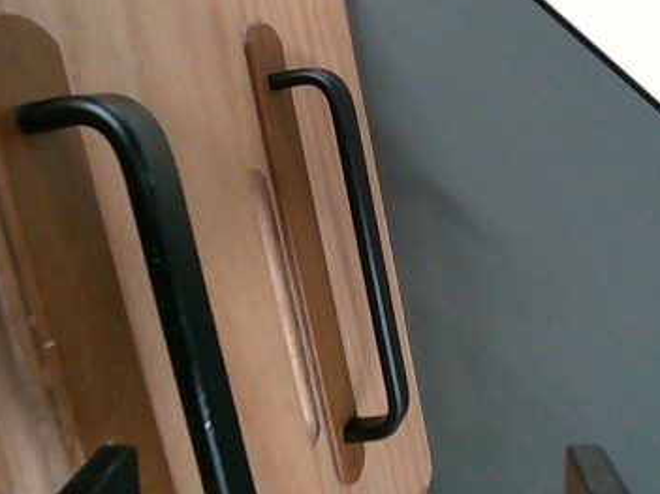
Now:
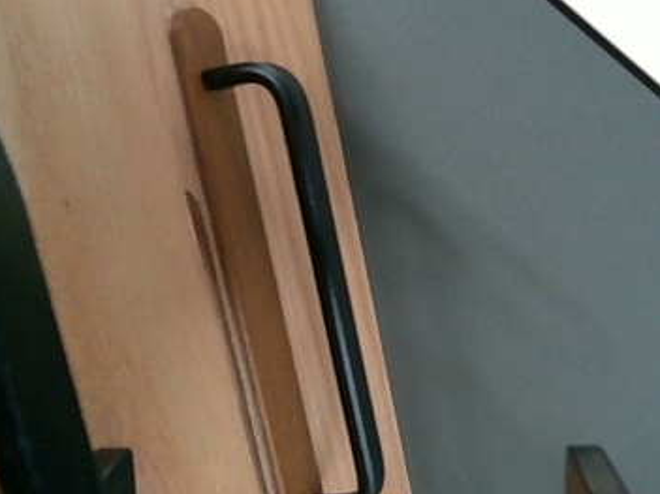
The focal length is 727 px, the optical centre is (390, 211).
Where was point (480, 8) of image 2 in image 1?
[490, 19]
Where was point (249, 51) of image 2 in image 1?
[300, 57]
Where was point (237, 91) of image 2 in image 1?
[293, 91]
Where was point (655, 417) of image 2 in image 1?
[635, 368]
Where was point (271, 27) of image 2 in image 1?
[316, 35]
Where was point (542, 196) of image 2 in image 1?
[541, 179]
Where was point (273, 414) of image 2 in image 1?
[321, 349]
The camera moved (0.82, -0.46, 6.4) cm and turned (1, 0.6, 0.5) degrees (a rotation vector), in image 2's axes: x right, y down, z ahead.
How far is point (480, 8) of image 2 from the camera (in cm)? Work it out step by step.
In image 1: (490, 19)
Lens distortion: small
With the camera's turn undone = (490, 19) rotated by (-1, -0.6, -0.5) degrees = (480, 32)
Disparity in y = 32 - 8 = 24 px
Pixels from centre = 32 - 211 = -179 px
Depth = (focal length * move down - pixels from centre * move ahead) / disparity = (727 * (-0.46) - (-179) * 6.4) / 24 = (-334.42 - (-1145.6)) / 24 = 811.18 / 24 = 33.8 cm
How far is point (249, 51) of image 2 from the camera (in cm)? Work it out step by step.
In image 1: (300, 57)
Lens distortion: small
With the camera's turn undone = (300, 57) rotated by (-1, -0.6, -0.5) degrees = (291, 71)
Disparity in x = 291 - 249 = 42 px
Pixels from centre = 291 - 390 = -99 px
Depth = (focal length * move right - pixels from centre * move ahead) / disparity = (727 * 0.82 - (-99) * 6.4) / 42 = (596.14 - (-633.6)) / 42 = 1229.74 / 42 = 29.3 cm
